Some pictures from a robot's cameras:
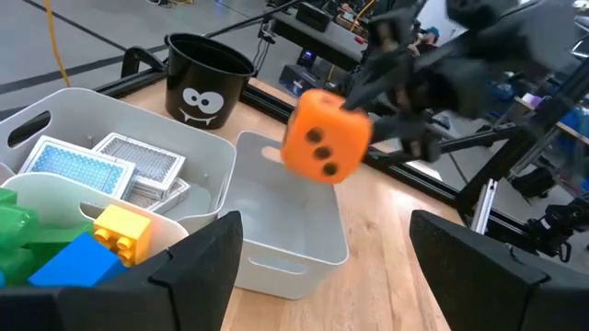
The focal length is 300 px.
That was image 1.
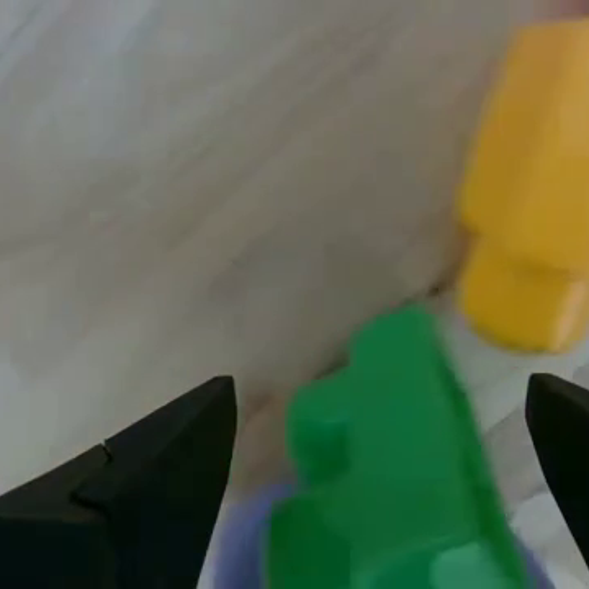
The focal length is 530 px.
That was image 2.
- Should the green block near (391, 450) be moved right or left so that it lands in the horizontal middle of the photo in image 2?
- Left.
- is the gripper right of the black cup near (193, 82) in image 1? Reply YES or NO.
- YES.
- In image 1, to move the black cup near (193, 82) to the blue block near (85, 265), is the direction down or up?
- Down.
